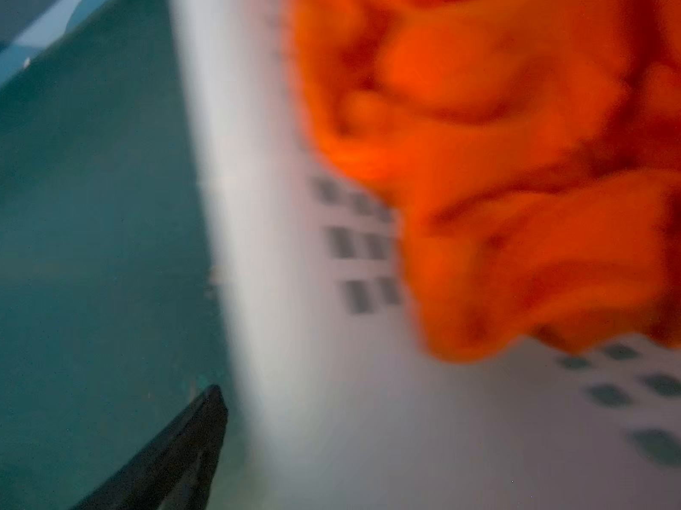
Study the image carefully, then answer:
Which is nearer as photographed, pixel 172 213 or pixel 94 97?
pixel 172 213

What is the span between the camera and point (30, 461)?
0.218m

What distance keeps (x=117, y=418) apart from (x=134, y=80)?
230mm

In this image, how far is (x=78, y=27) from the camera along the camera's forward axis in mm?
262

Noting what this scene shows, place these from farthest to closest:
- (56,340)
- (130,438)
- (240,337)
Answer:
(56,340) > (130,438) > (240,337)

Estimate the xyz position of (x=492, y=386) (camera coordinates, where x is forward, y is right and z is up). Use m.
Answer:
(0.091, 0.048, -0.039)

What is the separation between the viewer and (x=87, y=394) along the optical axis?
0.206 m

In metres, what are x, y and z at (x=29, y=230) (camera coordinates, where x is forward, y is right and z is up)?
(0.252, -0.265, 0.020)

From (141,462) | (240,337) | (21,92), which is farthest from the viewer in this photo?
(21,92)

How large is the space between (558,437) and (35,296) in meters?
0.343

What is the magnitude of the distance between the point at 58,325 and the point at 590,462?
0.314 meters

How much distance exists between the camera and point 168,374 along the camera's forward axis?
0.183 meters

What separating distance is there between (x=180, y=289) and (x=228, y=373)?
6.0cm

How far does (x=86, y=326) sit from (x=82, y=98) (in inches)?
7.16

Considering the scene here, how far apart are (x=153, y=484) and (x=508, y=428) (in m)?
0.090

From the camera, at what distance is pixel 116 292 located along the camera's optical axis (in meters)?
0.207

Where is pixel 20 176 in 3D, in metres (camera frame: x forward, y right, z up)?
(0.266, -0.292, 0.068)

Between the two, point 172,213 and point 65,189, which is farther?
point 65,189

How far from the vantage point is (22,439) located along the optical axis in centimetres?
22.4

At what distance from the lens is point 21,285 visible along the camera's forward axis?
24.7 centimetres

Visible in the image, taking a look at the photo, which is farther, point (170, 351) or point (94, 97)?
point (94, 97)

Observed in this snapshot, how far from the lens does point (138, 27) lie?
0.230 meters

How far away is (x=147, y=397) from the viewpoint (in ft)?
0.615
